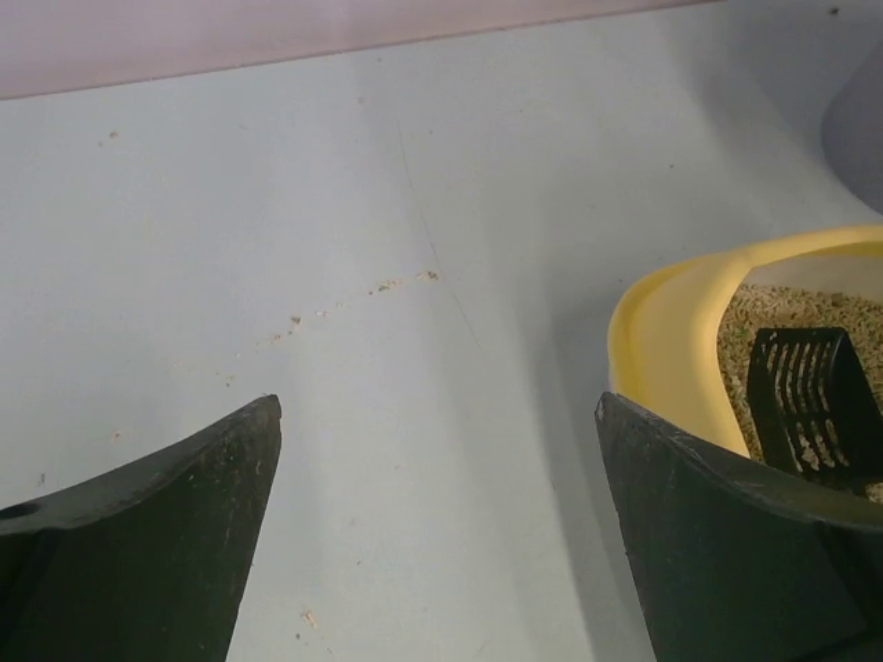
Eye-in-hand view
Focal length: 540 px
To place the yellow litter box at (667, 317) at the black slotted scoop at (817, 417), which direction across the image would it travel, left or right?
right

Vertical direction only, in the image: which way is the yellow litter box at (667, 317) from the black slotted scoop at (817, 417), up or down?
up

